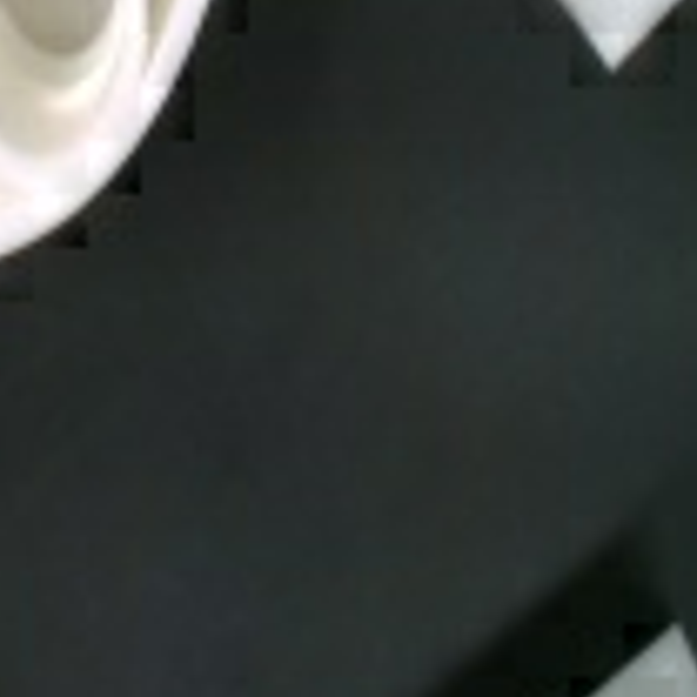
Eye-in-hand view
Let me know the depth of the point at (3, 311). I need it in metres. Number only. 0.196
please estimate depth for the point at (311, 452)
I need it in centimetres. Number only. 21.4
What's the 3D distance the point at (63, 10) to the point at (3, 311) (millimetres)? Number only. 38
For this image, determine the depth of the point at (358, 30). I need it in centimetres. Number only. 19.4
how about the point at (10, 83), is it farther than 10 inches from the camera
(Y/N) N
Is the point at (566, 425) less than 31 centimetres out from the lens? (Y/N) Y
